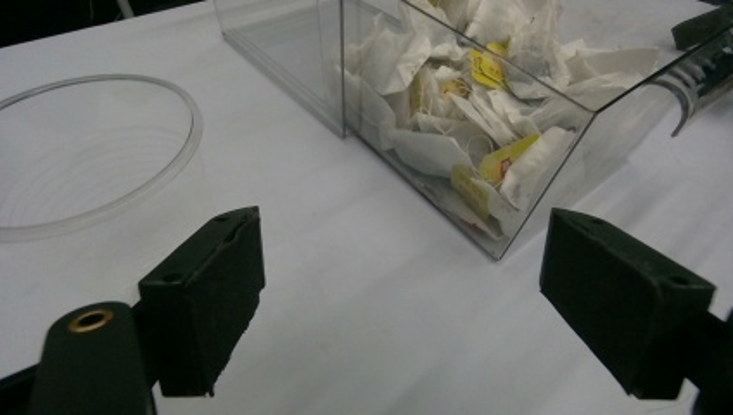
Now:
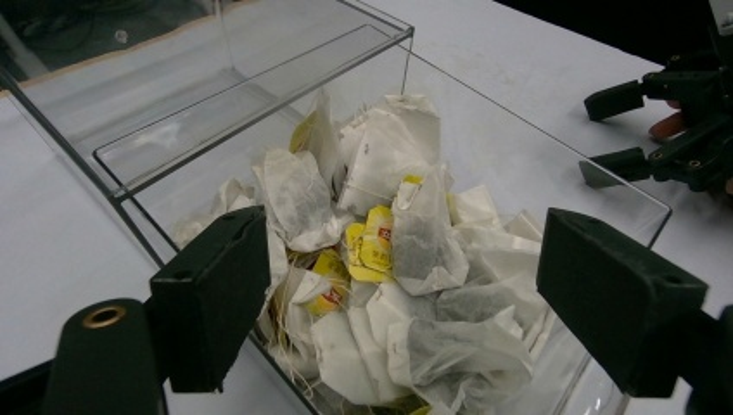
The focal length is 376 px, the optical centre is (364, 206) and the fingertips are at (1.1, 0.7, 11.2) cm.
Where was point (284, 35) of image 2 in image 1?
out of view
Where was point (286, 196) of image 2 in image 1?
[423, 25]
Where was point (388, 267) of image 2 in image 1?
[501, 79]
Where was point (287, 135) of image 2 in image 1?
out of view
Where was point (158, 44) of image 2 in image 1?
out of view
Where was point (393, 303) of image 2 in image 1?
[505, 100]
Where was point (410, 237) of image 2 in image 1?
[524, 50]
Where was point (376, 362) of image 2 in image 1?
[497, 120]
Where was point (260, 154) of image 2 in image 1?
out of view
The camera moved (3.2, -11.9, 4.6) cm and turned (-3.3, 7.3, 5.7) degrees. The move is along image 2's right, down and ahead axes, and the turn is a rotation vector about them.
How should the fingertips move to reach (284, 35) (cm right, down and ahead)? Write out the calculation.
Same point in image 1: out of view, so can't triangulate
Estimated depth: about 25.4 cm
Right of the camera: about -5.5 cm
Down from the camera: about -11.7 cm
From the fingertips = (right, down, depth) - fingertips = (-5.5, -11.7, 25.4) - (1.1, 0.7, 11.2) = (-6.6, -12.4, 14.2) cm
Would closing now pinch that exact spot? no
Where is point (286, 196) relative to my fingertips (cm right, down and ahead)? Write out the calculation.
Same point in image 1: (423, 25)
Lens distortion: small
Without the rotation = (423, 25) rotated by (3.3, -7.3, -5.7) degrees = (356, -3)
Disparity in y = -3 - 196 = -199 px
Pixels from centre = -3 - 206 = -209 px
Depth = (focal length * move down - pixels from centre * move ahead) / disparity = (376 * (-11.9) - (-209) * 4.6) / (-199) = (-4474.4 - (-961.4)) / (-199) = -3513 / (-199) = 17.7 cm
Right of the camera = (x - centre x) * depth / focal length = (286 - 364) * 17.7 / 376 = -3.7 cm
Down from the camera = (y - centre y) * depth / focal length = (196 - 206) * 17.7 / 376 = -0.5 cm
From the fingertips = (right, down, depth) - fingertips = (-3.7, -0.5, 17.7) - (1.1, 0.7, 11.2) = (-4.8, -1.2, 6.5) cm
Would closing now pinch that exact spot? no
